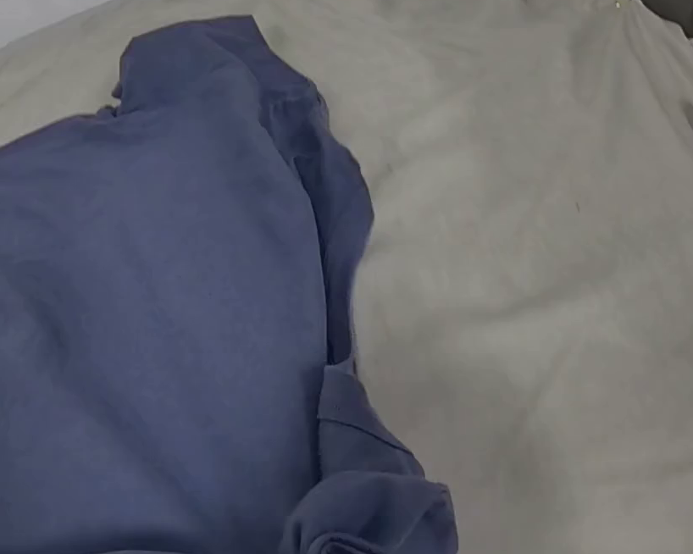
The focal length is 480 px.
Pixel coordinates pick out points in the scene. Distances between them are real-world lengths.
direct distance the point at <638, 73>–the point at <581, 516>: 37.9cm
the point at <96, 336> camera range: 22.1cm
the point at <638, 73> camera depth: 35.8cm
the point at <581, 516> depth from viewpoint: 15.8cm
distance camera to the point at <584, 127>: 31.2cm
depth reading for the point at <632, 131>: 30.8cm
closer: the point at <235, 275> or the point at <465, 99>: the point at <235, 275>
